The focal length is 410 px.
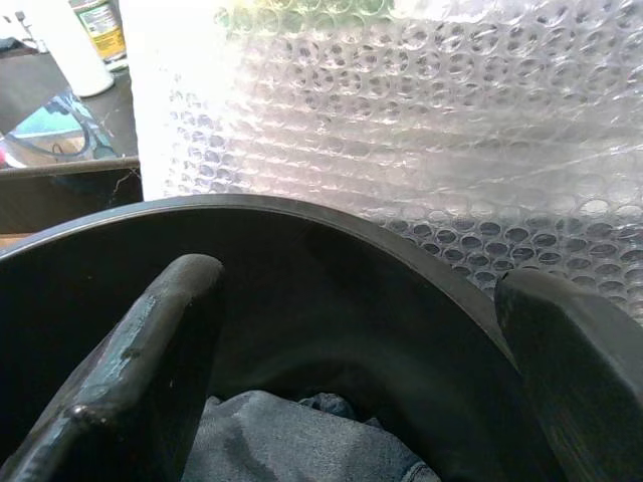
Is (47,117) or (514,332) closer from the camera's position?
(514,332)

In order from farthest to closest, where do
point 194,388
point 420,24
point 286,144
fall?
point 286,144
point 420,24
point 194,388

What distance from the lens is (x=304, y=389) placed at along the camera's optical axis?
0.283 m

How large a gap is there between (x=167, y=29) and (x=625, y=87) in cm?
16.3

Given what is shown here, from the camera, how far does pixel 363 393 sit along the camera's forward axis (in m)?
0.256

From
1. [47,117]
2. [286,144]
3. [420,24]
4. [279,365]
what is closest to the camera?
[420,24]

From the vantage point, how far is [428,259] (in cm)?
14.2

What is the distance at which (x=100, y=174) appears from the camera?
45.6cm

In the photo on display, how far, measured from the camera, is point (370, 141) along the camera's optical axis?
0.169 meters

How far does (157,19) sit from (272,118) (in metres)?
0.058

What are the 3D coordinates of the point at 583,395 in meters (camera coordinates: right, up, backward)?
(0.044, -0.026, -0.068)

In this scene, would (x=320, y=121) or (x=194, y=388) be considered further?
(x=320, y=121)

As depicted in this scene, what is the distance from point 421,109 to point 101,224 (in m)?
0.157

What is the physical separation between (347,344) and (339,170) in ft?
0.345

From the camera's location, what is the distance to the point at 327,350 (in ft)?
0.823

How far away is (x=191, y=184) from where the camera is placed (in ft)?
0.688

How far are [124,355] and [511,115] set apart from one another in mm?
141

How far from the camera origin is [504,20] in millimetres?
125

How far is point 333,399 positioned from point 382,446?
0.146 ft

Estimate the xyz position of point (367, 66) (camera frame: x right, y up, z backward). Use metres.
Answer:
(0.016, 0.065, -0.149)

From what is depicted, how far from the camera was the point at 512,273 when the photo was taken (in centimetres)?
9.7

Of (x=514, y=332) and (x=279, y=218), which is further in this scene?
(x=279, y=218)

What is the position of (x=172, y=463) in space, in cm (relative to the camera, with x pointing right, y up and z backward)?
(-2.5, -3.7, -6.7)
